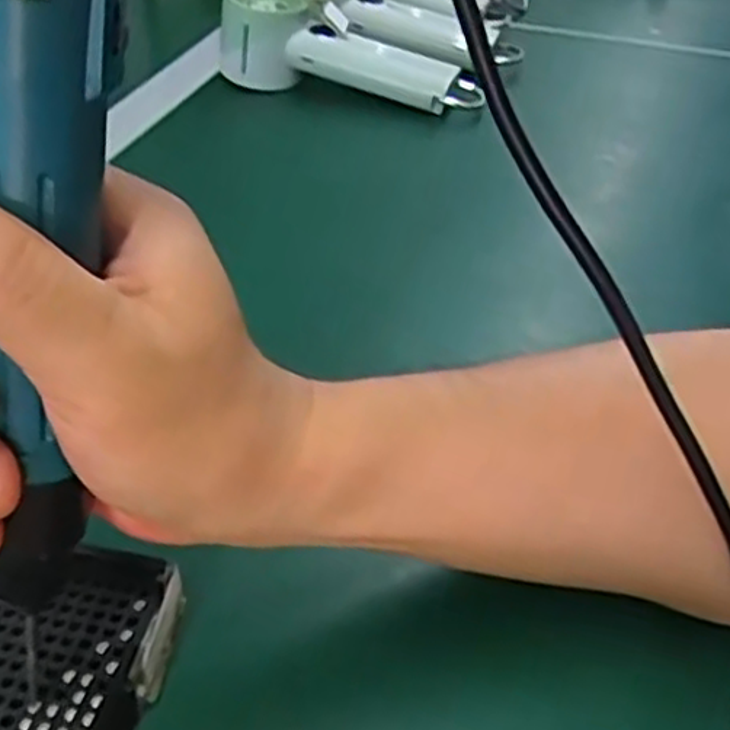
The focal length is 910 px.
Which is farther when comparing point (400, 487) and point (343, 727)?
point (343, 727)

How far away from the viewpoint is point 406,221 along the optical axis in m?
0.741

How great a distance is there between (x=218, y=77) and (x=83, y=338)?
534mm

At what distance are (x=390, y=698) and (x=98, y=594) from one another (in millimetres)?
116

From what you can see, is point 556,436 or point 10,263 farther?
point 556,436

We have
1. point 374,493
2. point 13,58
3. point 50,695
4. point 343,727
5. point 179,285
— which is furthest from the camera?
point 343,727

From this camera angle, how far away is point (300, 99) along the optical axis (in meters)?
0.671

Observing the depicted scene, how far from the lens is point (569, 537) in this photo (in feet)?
0.916

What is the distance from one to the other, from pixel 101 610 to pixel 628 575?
0.176 m

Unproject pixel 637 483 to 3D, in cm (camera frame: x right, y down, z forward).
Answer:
(8.2, 3.6, 27.8)

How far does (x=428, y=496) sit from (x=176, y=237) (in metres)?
0.102

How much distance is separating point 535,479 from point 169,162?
57.5cm

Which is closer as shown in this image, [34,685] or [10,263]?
[10,263]

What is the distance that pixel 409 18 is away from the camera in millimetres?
672

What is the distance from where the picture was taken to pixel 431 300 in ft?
2.646

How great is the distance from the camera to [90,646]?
30.0 cm

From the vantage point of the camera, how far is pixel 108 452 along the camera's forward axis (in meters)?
0.206

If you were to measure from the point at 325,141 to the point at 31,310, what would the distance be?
54.4cm

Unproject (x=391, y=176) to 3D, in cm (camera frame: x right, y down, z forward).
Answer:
(2.1, -14.6, 70.7)

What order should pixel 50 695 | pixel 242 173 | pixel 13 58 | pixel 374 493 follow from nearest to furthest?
1. pixel 13 58
2. pixel 374 493
3. pixel 50 695
4. pixel 242 173

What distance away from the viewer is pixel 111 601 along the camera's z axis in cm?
31.5

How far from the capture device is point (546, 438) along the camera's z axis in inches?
10.82

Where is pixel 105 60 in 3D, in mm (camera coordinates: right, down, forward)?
(-54, -64, 188)
